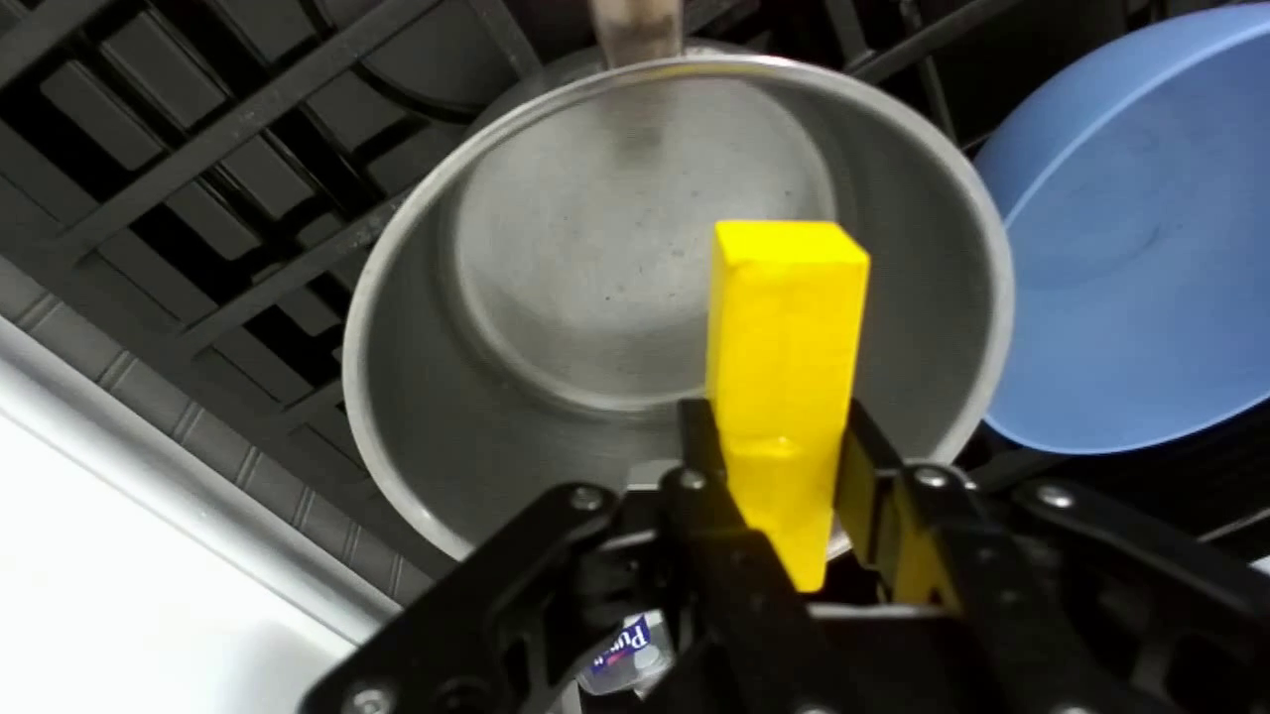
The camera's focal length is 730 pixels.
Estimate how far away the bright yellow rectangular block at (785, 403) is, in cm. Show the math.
Physical size ≈ 3.0 cm
Opposite edges: (707, 396), (847, 409)
Size in pixels = √((847 - 707)² + (409 - 396)²) = 141 px
Depth = focal length · physical size / size in pixels = 730 · 3.0 / 141 = 15.5 cm
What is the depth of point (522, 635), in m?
0.097
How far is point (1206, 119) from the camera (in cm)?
27.9
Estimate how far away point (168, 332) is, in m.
0.287
